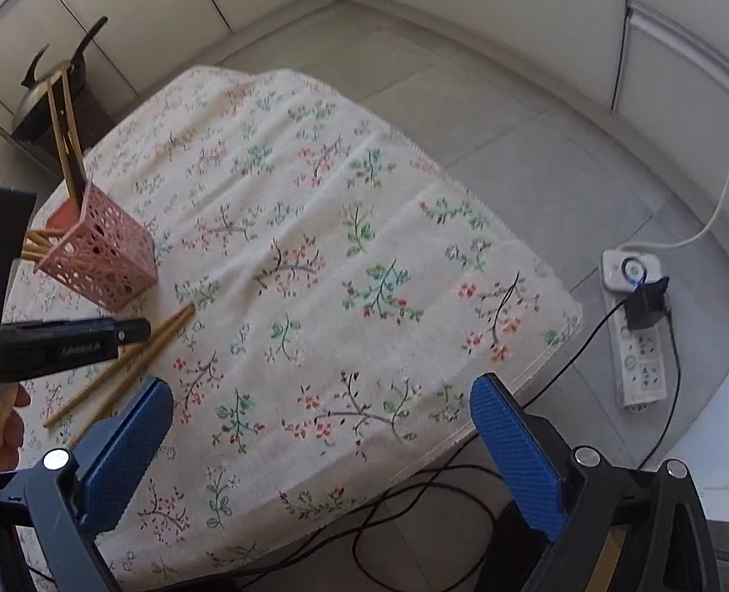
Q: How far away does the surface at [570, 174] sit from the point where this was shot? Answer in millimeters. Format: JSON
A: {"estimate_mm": 540}
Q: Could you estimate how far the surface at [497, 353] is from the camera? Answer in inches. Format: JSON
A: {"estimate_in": 8.1}
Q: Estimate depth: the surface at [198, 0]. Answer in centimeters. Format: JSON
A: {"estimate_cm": 83.0}
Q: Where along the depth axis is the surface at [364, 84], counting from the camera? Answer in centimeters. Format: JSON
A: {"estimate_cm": 77.6}
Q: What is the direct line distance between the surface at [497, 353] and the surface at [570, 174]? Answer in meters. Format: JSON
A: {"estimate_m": 0.494}
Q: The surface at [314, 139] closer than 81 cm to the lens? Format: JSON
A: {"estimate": true}
